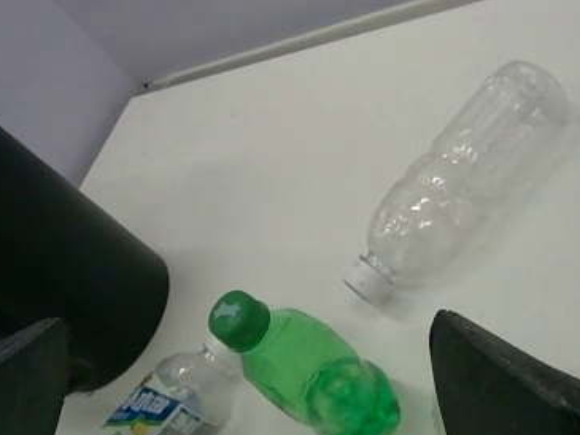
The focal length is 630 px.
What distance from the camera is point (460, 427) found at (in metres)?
0.125

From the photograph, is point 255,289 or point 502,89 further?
point 255,289

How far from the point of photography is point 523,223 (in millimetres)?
459

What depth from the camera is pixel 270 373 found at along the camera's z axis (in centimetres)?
34.8

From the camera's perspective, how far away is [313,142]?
26.24 inches

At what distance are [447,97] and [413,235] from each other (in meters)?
0.193

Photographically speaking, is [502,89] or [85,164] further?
[85,164]

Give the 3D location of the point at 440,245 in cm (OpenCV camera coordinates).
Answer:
(11.0, 2.1, 46.2)

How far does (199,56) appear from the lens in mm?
961

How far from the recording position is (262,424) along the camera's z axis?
0.486m

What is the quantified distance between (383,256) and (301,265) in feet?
0.405

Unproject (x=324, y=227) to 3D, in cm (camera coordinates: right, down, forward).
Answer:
(3.2, 1.0, 57.7)

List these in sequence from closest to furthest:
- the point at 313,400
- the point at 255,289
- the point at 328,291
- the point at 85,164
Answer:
1. the point at 313,400
2. the point at 328,291
3. the point at 255,289
4. the point at 85,164

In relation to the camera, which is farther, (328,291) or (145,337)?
(145,337)

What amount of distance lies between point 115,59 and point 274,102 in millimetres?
401

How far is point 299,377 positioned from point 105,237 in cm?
31.8

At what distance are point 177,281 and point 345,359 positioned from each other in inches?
12.70

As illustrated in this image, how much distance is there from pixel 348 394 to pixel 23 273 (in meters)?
0.312

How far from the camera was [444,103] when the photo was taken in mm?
586

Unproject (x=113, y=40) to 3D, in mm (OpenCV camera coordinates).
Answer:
(-279, -279, 994)

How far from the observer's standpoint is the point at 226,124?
79.3 centimetres

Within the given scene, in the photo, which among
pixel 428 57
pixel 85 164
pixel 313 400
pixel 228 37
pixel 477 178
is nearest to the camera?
pixel 313 400

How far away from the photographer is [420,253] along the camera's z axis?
0.455 meters
